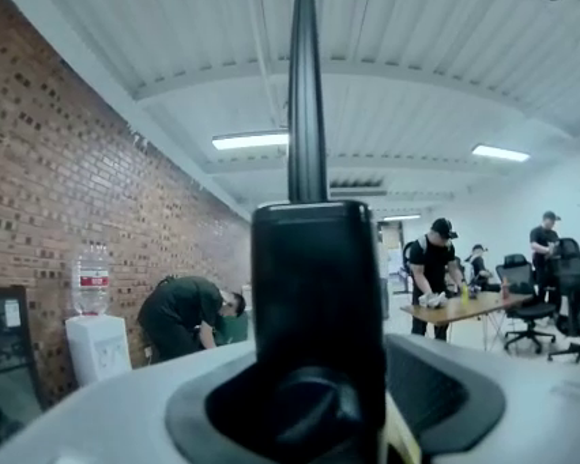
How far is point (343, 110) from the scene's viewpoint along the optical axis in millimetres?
1980

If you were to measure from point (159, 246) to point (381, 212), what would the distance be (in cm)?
420.6

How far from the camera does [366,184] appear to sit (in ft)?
12.305

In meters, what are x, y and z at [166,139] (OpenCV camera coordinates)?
(-1.326, -0.970, 1.983)

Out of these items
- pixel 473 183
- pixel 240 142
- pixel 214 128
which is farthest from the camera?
pixel 473 183

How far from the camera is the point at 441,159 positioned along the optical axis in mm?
2679

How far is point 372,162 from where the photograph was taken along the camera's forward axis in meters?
2.786

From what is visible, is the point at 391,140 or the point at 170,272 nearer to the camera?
the point at 170,272

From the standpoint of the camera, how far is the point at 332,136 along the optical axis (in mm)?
2429

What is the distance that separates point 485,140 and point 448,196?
226.1 cm

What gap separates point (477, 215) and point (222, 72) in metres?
4.850

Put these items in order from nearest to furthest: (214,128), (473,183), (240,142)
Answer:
1. (240,142)
2. (214,128)
3. (473,183)

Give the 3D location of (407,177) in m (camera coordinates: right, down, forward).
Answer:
(2.187, -1.057, 3.407)

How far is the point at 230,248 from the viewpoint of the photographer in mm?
3764

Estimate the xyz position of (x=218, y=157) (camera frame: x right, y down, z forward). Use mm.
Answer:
(-1043, -1070, 2866)

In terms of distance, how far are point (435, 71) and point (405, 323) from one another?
10.900 ft

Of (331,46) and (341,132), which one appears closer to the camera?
(331,46)

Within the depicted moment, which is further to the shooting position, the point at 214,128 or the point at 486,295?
the point at 214,128

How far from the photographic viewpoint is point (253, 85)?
5.424ft

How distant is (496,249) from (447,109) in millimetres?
2850

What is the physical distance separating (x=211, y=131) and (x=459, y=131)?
3119 millimetres

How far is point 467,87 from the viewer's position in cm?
122.1

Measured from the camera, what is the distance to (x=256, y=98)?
5.979ft
